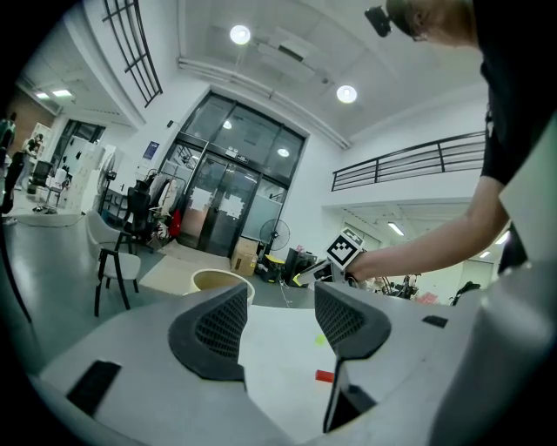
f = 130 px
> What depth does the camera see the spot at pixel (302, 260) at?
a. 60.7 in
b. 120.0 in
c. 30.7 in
b. 120.0 in
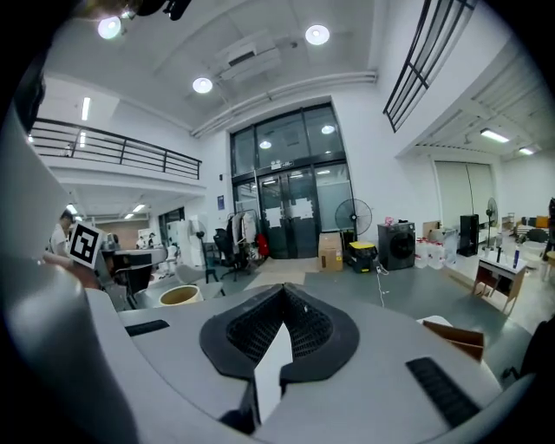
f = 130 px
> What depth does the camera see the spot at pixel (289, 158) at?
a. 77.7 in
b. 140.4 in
b. 140.4 in
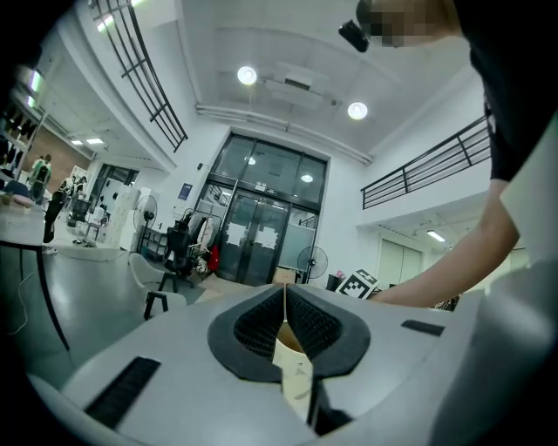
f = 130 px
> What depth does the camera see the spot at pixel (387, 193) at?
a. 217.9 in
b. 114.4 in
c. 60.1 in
b. 114.4 in
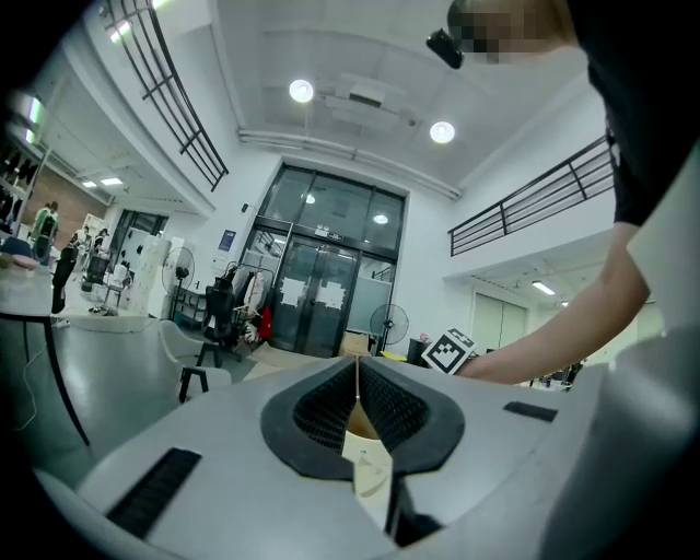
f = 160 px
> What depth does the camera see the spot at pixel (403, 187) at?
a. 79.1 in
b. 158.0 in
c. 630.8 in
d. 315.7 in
b. 158.0 in
